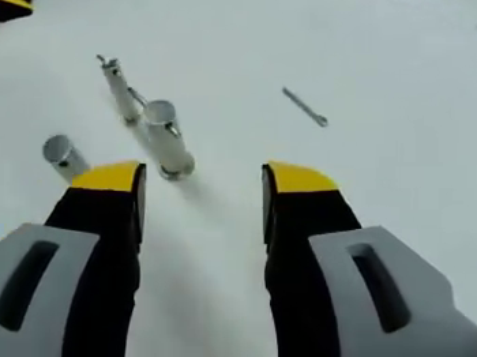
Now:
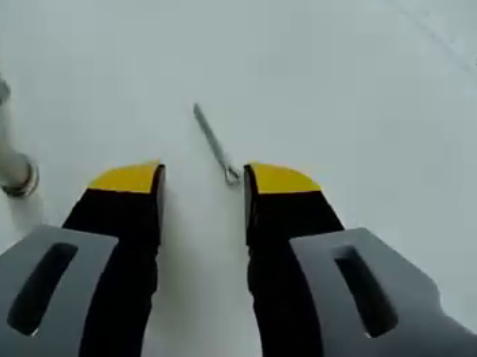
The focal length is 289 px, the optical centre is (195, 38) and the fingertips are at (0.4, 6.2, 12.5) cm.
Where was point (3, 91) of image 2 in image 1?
[137, 115]
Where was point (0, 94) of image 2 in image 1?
[136, 117]
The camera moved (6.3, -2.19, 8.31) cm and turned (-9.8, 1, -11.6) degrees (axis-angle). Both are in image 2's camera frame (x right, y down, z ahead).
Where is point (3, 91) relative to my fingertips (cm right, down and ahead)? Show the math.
Same point in image 1: (137, 115)
Lens distortion: too large to triangulate
Estimated depth ~ 15.3 cm
Right of the camera ~ -12.3 cm
Down from the camera ~ 3.4 cm
From the fingertips = (right, down, depth) - fingertips = (-12.3, 3.4, 15.3) - (0.4, 6.2, 12.5) = (-12.7, -2.8, 2.8) cm
If I closed now, would that point be between the fingertips? no
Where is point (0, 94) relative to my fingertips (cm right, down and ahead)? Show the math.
Same point in image 1: (136, 117)
Lens distortion: too large to triangulate
Estimated depth ~ 15.1 cm
Right of the camera ~ -12.4 cm
Down from the camera ~ 3.5 cm
From the fingertips = (right, down, depth) - fingertips = (-12.4, 3.5, 15.1) - (0.4, 6.2, 12.5) = (-12.8, -2.7, 2.6) cm
If I closed now, would that point be between the fingertips? no
